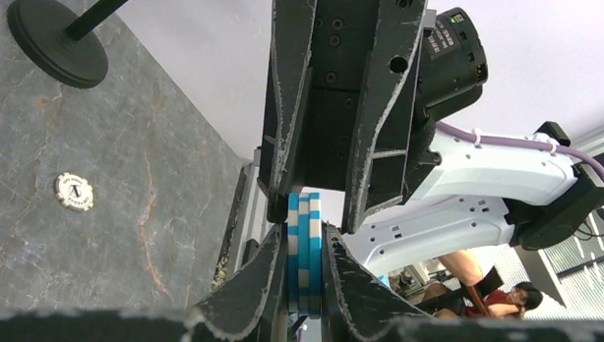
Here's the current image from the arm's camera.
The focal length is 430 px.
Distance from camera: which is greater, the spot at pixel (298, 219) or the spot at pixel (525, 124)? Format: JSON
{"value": "spot at pixel (525, 124)"}
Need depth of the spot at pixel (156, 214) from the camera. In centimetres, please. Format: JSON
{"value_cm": 48.6}
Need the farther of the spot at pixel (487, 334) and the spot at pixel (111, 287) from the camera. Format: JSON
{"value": "spot at pixel (111, 287)"}
